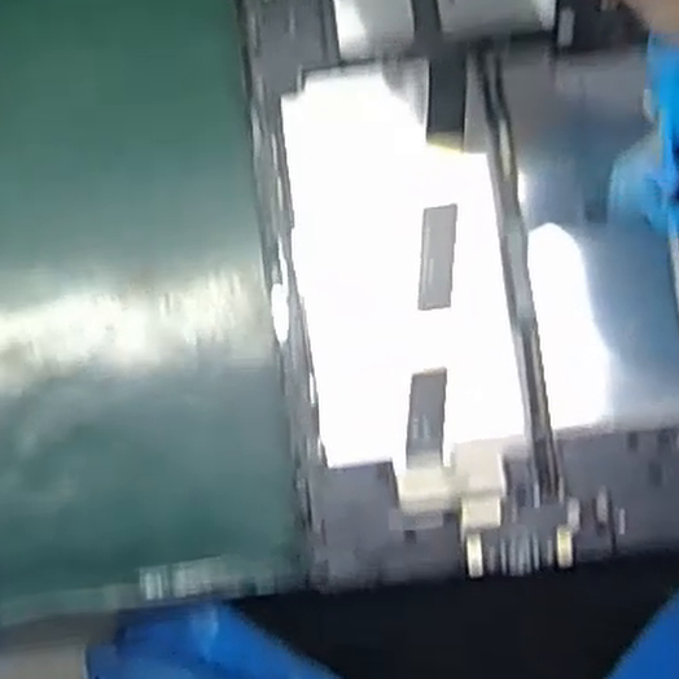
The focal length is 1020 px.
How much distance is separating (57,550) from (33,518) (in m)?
0.016

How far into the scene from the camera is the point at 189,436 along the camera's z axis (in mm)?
397

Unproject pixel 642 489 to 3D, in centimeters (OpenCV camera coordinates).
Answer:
(10.5, 5.2, 36.8)

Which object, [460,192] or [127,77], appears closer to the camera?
[460,192]

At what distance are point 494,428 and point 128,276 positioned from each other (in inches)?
8.31

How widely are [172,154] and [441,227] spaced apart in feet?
0.575

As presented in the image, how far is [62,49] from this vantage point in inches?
18.20

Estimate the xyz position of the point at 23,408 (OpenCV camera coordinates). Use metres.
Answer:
(-0.125, 0.028, 0.393)

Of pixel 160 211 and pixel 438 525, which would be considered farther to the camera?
pixel 160 211

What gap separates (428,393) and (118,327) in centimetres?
12.5

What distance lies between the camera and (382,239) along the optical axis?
37.8 centimetres

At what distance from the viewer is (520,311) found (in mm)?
366

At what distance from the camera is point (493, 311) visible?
1.212ft

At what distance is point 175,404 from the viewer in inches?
15.70

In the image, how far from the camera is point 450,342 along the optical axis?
37.2 centimetres

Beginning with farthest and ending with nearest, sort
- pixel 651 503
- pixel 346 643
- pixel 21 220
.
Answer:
pixel 346 643 → pixel 21 220 → pixel 651 503

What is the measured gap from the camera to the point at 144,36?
0.480 meters

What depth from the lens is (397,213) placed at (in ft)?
1.243

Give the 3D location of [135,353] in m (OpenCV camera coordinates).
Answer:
(-0.081, 0.005, 0.400)

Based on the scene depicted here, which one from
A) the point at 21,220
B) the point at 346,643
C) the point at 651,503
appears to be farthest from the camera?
the point at 346,643

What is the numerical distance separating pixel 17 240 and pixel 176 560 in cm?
17.3

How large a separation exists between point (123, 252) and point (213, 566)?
0.572ft

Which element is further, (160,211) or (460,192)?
(160,211)
